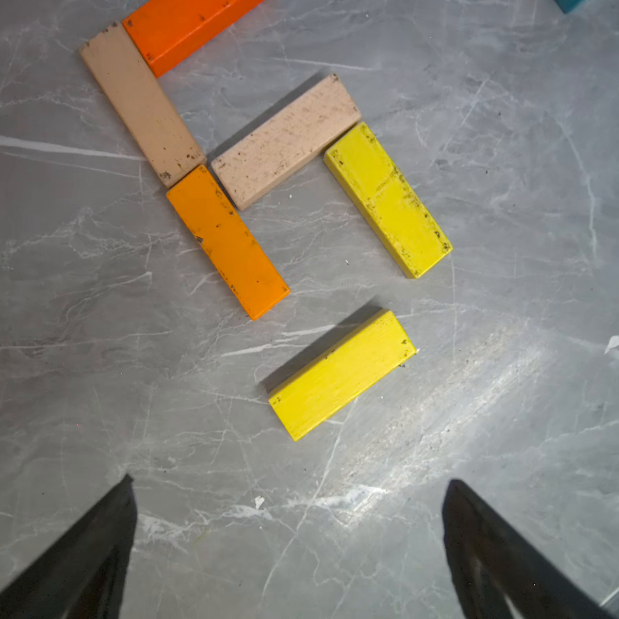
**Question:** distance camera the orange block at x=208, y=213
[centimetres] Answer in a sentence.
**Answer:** The orange block at x=208, y=213 appears at a camera distance of 20.3 centimetres.

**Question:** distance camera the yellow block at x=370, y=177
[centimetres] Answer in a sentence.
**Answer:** The yellow block at x=370, y=177 appears at a camera distance of 20.4 centimetres.

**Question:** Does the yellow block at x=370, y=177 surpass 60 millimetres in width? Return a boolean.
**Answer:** False

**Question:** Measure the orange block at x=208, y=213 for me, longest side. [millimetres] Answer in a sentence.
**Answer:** A ruler laid along the orange block at x=208, y=213 would read about 87 millimetres.

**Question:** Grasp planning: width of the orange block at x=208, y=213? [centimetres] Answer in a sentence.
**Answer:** For the orange block at x=208, y=213, the width is 2.8 centimetres.

